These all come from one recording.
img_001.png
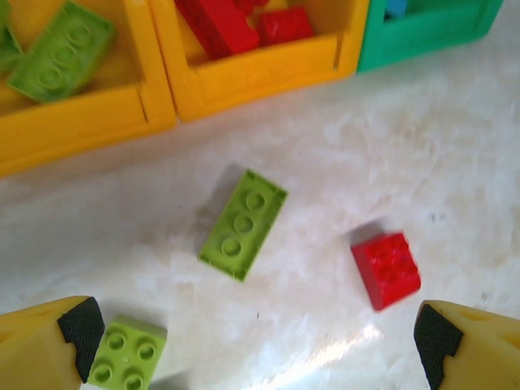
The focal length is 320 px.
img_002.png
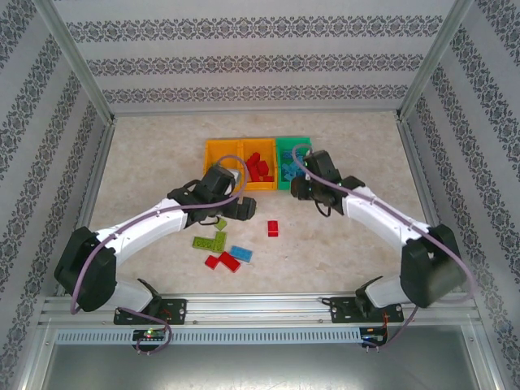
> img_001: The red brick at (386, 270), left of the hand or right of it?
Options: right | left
right
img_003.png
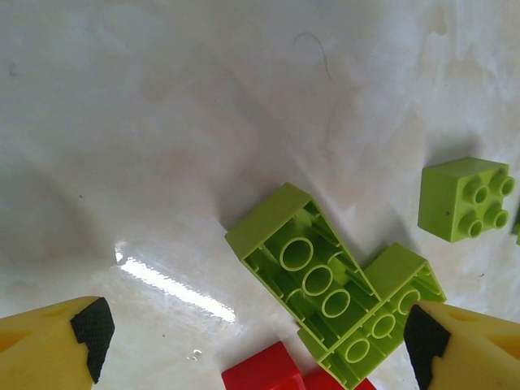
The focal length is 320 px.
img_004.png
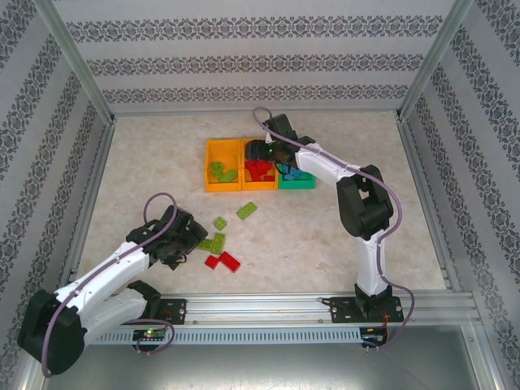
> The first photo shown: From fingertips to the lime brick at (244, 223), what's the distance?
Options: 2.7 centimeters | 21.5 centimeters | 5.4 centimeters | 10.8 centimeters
10.8 centimeters
